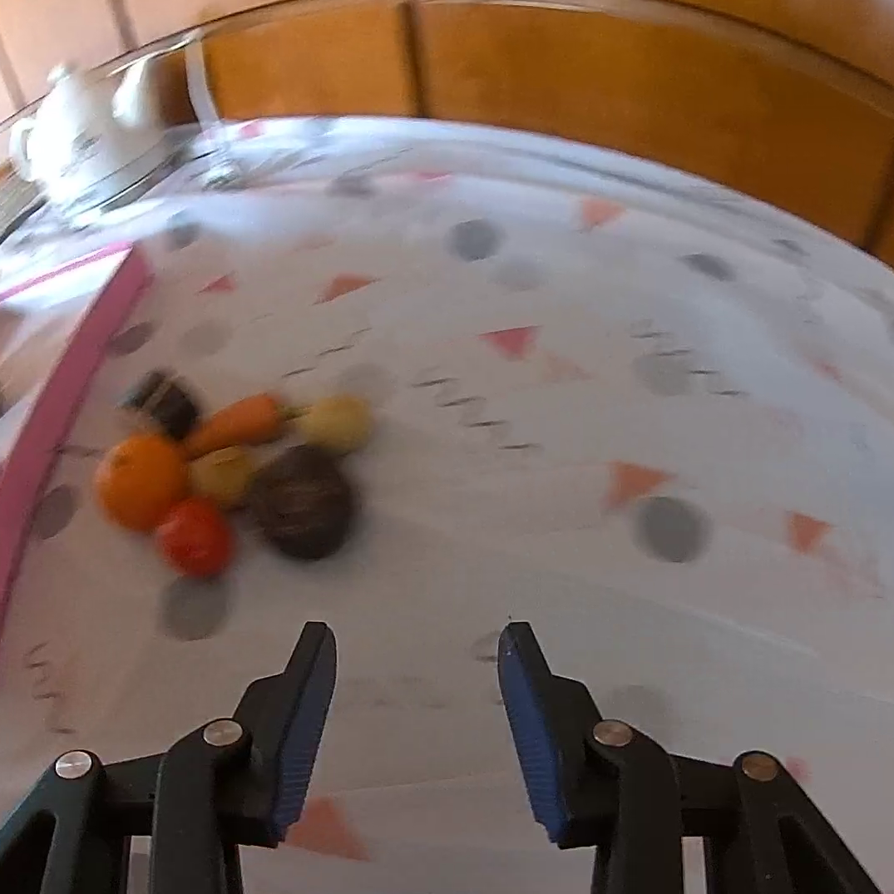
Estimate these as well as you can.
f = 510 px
**Question:** If a marble started at the dark brown fruit @ column 303, row 501 and rolled straight toward the left edge of the photo, would it cross the photo's centre line?
**Answer:** no

**Question:** Which way, left or right, should you tell someone standing in front of the camera and facing it to turn so the patterned cloth @ column 766, row 501 is straight ahead?
**Answer:** left

**Question:** If the dark brown fruit @ column 303, row 501 started tipping sideways toward the orange @ column 142, row 476, which side of the dark brown fruit @ column 303, row 501, left or right as the camera sees it, would need a brace?
**Answer:** left

**Question:** When the red tomato @ column 193, row 535 is dragged toward the photo's centre, which side of it trails, left or right?
**Answer:** left

**Question:** Does hugging the left side of the frame give more or less clearance from the orange @ column 142, row 476 than hugging the right side?
**Answer:** less

